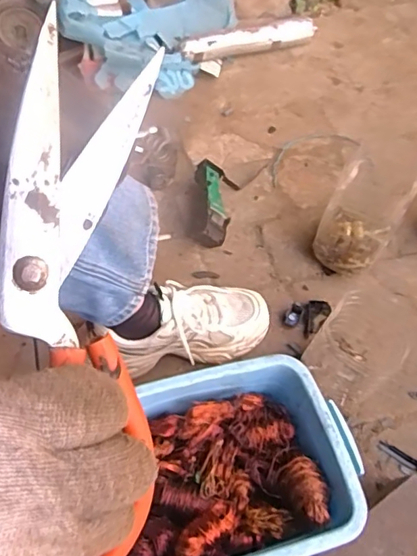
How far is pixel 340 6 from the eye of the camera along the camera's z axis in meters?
1.165

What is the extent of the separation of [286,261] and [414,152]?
31.8cm

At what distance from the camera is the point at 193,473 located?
542mm

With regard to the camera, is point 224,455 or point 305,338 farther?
point 305,338

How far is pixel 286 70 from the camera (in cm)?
104.9

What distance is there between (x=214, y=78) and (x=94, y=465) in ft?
3.202

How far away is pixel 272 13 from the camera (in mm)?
1114

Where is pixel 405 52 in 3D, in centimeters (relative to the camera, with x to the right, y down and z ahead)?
(37.2, -43.4, 109.3)

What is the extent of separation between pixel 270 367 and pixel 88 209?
428 mm

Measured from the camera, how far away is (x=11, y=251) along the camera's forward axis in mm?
166

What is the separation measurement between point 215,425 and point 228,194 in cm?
43.6

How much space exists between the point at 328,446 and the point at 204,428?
0.127 metres

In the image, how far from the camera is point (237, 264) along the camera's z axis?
0.816 meters

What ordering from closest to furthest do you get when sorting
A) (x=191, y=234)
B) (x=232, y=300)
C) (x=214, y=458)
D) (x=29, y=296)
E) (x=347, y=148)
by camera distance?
(x=29, y=296), (x=214, y=458), (x=232, y=300), (x=191, y=234), (x=347, y=148)

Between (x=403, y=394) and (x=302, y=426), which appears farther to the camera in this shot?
(x=403, y=394)

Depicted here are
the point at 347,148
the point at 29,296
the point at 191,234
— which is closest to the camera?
the point at 29,296

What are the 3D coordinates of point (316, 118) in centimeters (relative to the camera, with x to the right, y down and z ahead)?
(18.7, -28.4, 98.3)

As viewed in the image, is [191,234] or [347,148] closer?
[191,234]

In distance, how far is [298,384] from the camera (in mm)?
561

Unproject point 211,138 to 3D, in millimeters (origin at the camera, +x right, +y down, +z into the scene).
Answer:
(0, -247, 948)

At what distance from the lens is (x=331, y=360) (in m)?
0.695

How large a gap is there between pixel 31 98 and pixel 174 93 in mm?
896

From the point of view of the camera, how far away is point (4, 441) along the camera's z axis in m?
0.142
